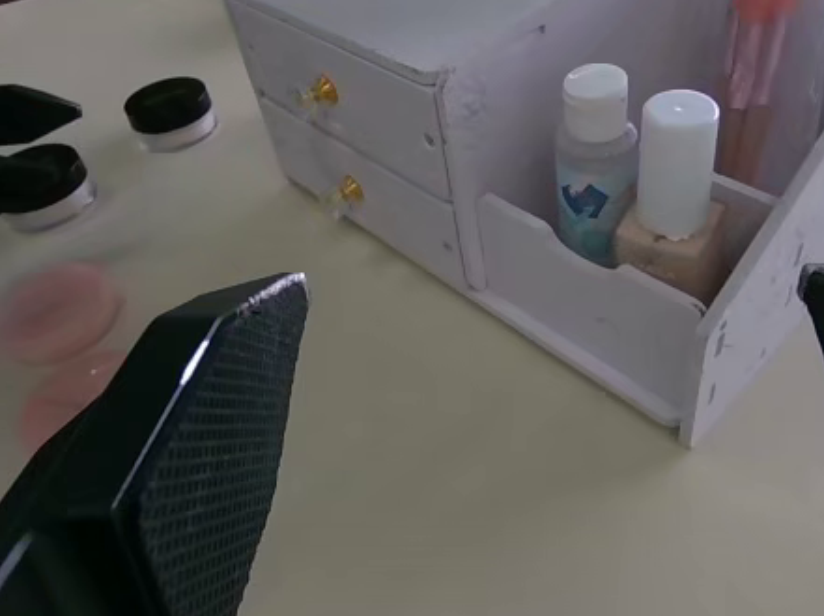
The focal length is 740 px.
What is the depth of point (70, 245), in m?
0.40
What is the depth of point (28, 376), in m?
0.33
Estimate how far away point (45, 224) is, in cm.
41.2
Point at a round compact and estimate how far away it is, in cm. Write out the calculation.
Pixel: (172, 116)
Opposite edges: (133, 127), (211, 101)
Size in the image = sqrt((211 - 133)^2 + (127 - 101)^2) = 82 px
Physical size: about 5.1 cm
Distance from the camera = focal length * physical size / size in the image = 740 * 5.1 / 82 = 46.0 cm
